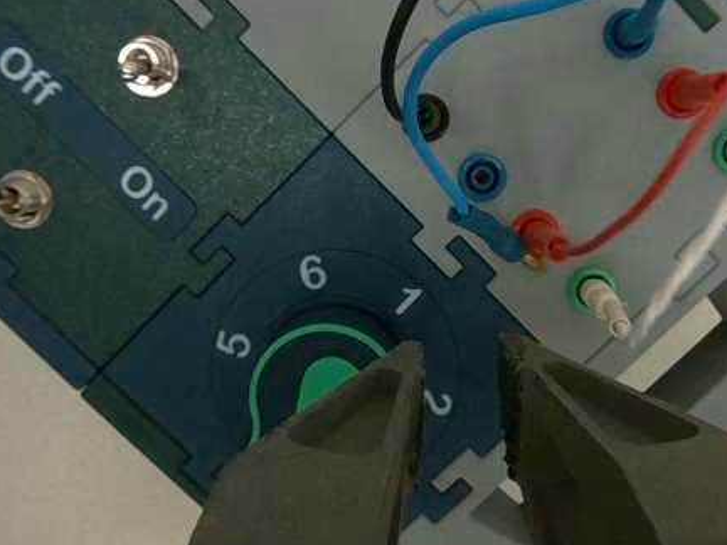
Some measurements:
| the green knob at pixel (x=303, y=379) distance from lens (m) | 0.194 |
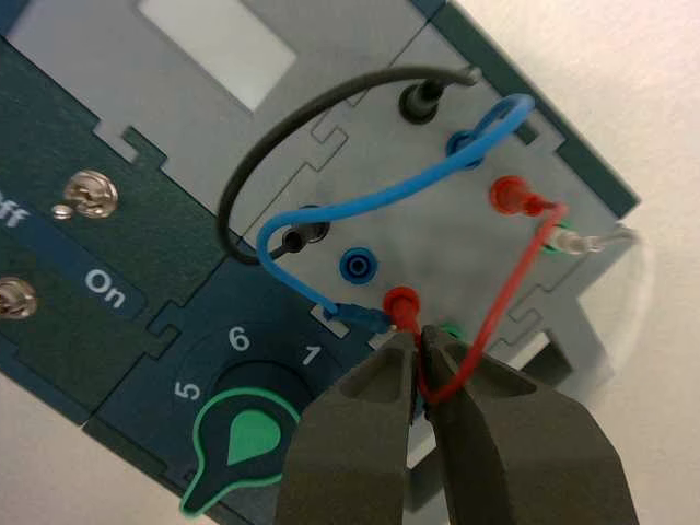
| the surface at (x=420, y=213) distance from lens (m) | 0.168 |
